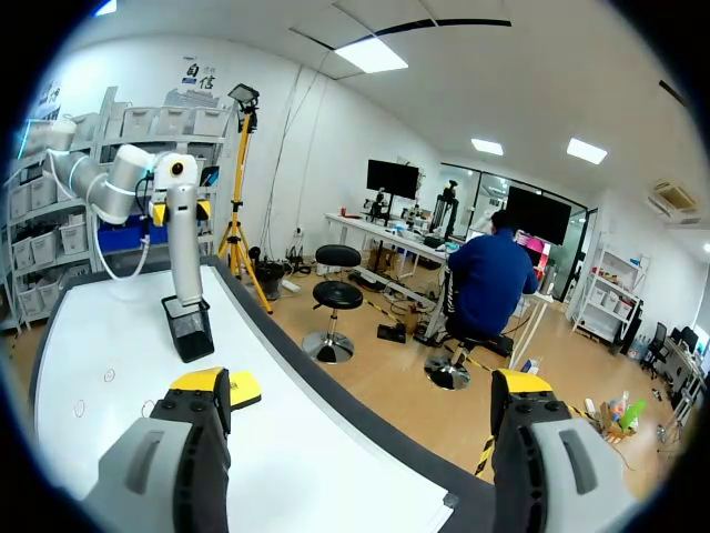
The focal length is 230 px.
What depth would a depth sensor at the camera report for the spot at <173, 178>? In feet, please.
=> 1
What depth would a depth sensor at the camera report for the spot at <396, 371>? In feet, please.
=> 5
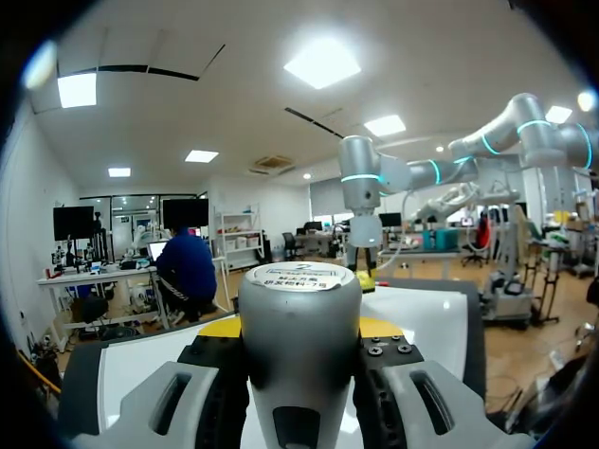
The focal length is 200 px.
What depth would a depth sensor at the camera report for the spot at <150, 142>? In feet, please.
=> 8
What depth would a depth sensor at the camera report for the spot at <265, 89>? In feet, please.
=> 7
